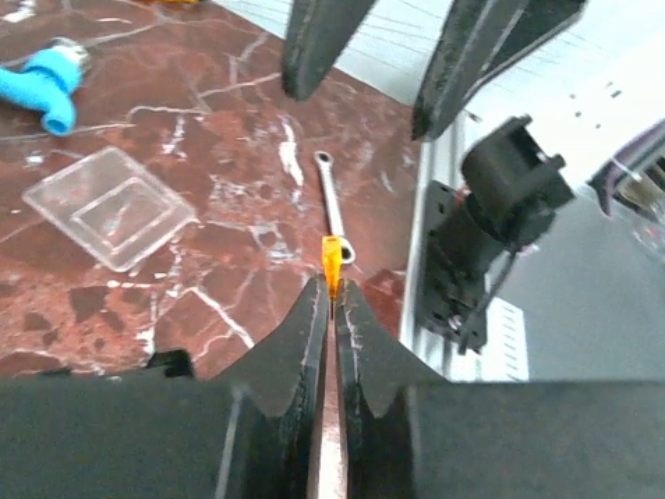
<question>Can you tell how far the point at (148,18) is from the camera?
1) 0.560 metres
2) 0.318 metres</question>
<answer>1)</answer>
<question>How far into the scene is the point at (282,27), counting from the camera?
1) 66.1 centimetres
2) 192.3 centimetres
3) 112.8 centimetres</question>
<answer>1)</answer>
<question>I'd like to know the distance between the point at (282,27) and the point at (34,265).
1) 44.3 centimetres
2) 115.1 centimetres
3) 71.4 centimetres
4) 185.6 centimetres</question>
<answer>1)</answer>
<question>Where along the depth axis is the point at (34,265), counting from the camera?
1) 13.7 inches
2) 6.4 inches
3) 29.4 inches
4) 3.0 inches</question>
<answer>1)</answer>
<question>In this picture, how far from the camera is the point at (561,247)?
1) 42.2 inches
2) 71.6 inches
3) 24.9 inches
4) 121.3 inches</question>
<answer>3)</answer>
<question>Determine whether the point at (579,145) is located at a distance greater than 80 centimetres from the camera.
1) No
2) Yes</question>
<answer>1)</answer>
